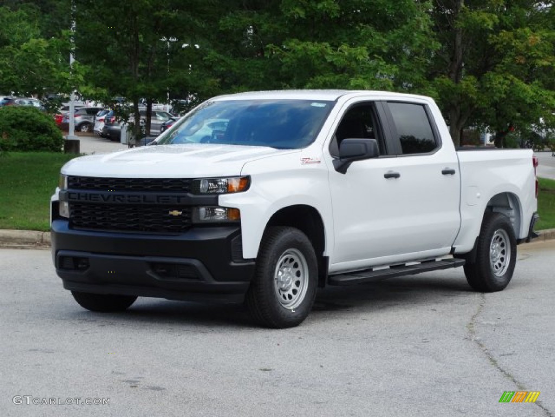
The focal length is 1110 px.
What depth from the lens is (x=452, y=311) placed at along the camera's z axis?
34.0 ft

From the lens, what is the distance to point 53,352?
783 cm

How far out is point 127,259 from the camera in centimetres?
875

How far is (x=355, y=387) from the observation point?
693cm

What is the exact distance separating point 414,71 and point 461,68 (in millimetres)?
3732

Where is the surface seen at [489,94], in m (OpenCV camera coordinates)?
(4.29, -2.31, 22.44)

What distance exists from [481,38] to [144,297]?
1473 centimetres

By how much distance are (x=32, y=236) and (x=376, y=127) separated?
6.79 metres

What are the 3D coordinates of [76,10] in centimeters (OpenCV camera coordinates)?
(-421, -414, 2316)

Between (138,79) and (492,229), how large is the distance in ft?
43.5

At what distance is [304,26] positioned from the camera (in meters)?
20.3

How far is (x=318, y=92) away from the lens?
413 inches

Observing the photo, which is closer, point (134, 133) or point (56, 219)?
point (56, 219)

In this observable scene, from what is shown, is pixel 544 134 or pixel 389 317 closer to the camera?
pixel 389 317

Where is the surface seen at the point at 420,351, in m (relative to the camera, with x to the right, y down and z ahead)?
(1.06, 1.06, 8.20)

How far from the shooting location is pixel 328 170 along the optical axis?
9.46 m

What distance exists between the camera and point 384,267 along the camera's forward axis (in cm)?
1035

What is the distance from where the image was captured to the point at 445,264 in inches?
431

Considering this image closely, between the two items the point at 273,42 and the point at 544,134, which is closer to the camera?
the point at 273,42

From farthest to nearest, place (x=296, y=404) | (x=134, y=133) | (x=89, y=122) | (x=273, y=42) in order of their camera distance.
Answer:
(x=89, y=122) → (x=134, y=133) → (x=273, y=42) → (x=296, y=404)

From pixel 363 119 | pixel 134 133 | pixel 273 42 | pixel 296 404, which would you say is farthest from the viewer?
pixel 134 133

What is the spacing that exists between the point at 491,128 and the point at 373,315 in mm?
17117

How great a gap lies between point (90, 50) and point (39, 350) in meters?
16.1
